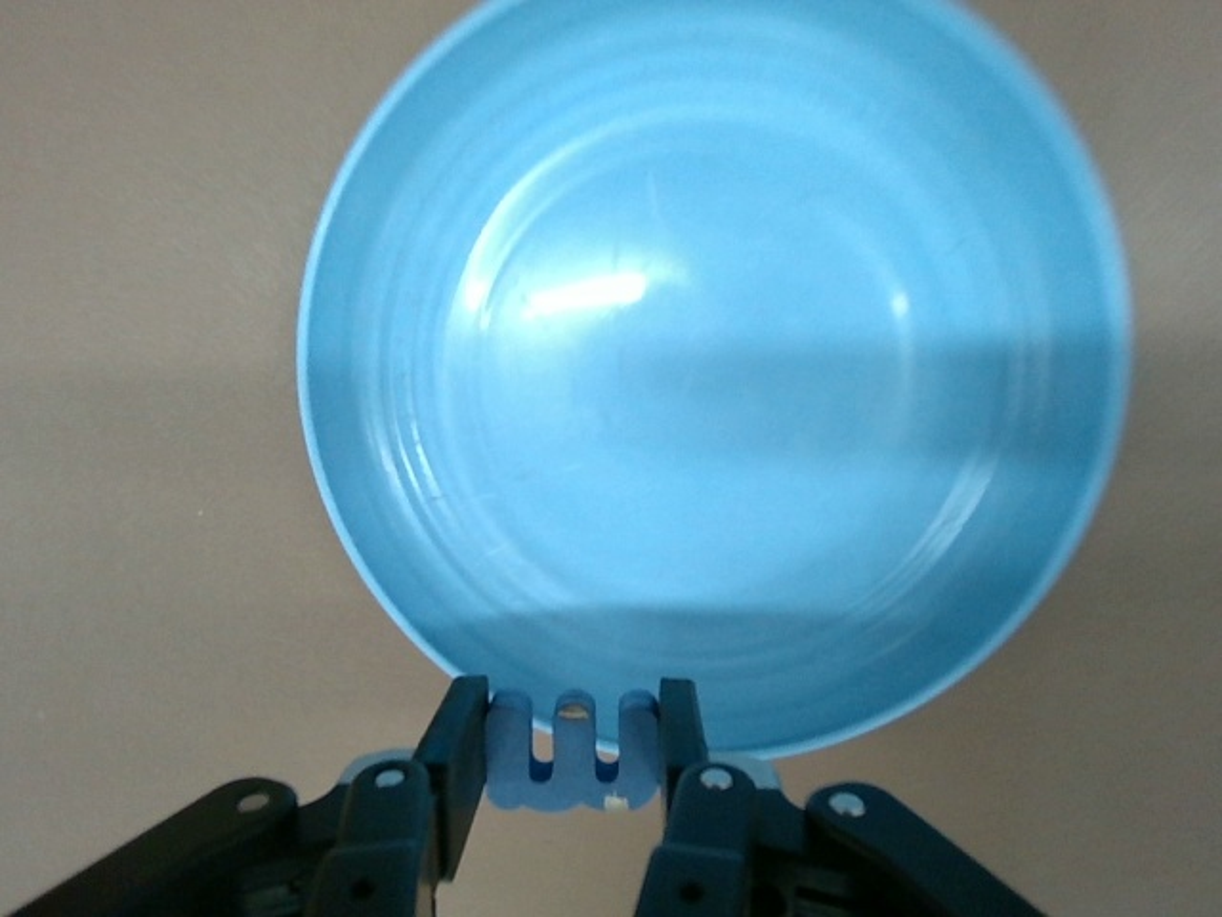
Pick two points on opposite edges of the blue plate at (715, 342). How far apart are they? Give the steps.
Real size ≈ 19.8 cm
Opposite edges: (300, 377), (1125, 377)
Apparent size = 1125 - 300 = 825 px
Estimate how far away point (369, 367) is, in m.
0.202
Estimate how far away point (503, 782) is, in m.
0.149
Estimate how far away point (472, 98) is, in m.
0.183
